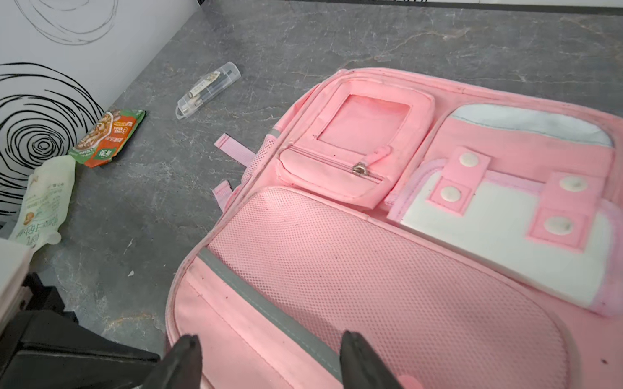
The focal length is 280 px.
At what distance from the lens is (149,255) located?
37.6 centimetres

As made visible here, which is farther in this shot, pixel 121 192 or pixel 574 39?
pixel 121 192

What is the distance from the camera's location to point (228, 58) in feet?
1.79

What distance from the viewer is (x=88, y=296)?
36.7 cm

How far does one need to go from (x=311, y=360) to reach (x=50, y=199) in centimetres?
58.1

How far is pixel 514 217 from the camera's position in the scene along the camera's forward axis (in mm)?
206

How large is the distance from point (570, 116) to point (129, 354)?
1.217 ft

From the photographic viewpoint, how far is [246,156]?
417 mm

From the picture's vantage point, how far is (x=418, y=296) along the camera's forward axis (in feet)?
0.58

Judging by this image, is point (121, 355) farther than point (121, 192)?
No

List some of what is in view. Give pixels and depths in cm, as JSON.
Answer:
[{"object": "pale green pouch", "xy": [44, 202], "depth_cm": 46.6}]

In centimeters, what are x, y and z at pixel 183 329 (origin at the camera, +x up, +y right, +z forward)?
(-9.0, -9.1, 19.0)

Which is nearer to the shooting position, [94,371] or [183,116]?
[94,371]

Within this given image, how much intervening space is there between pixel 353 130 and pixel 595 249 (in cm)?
18.8

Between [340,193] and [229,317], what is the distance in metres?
0.12

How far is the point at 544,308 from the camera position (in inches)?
6.43

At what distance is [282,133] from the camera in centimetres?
30.3

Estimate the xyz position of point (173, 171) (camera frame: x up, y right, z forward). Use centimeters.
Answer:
(3.7, -23.4, 44.0)
